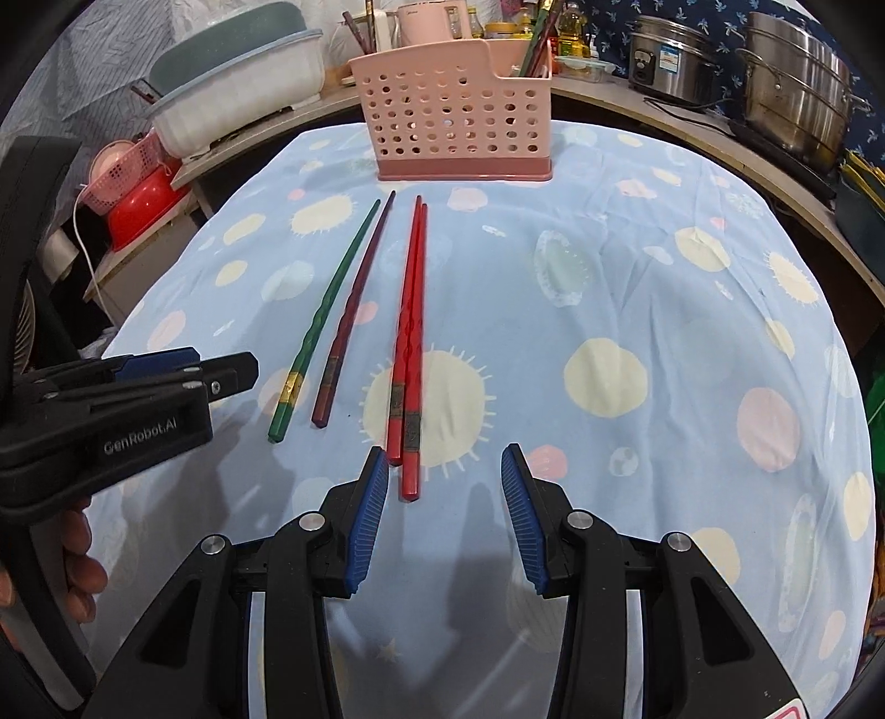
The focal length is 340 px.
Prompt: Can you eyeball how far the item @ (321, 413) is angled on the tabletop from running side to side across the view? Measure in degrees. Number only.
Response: 75

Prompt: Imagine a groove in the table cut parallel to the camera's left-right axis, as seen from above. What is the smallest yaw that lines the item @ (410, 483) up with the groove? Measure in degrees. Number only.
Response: 88

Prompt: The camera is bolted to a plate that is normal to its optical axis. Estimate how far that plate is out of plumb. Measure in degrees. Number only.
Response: 53

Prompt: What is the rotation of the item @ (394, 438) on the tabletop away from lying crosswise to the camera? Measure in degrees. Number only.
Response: 90

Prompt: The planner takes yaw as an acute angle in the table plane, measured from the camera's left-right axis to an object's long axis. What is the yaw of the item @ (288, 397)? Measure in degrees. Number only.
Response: 68

